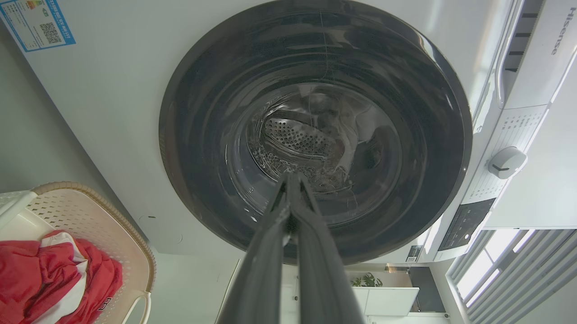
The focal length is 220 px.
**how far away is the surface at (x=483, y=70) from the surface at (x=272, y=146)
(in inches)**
The distance is about 12.8 inches.

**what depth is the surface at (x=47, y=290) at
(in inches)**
Roughly 12.3 inches from the viewpoint.

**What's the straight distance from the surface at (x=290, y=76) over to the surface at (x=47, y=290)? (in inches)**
The distance is about 19.1 inches.

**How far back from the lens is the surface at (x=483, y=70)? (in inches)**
Estimated at 10.6 inches.

